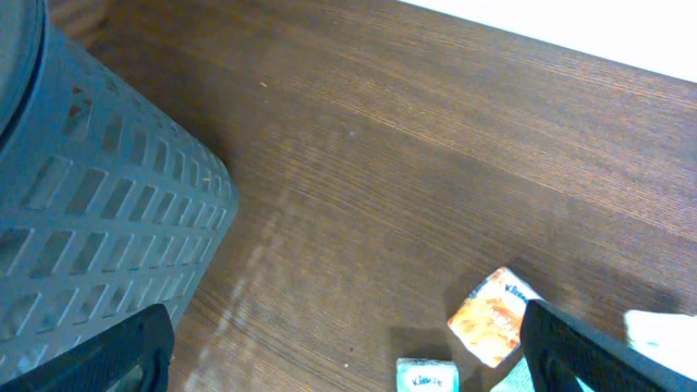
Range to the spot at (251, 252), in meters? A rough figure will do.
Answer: 0.39
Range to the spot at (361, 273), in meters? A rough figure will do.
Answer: 0.37
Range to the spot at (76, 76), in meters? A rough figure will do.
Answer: 0.14
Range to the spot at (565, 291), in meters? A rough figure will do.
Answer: 0.33
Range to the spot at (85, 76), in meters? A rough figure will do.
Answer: 0.15
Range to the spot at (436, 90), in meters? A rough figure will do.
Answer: 0.39
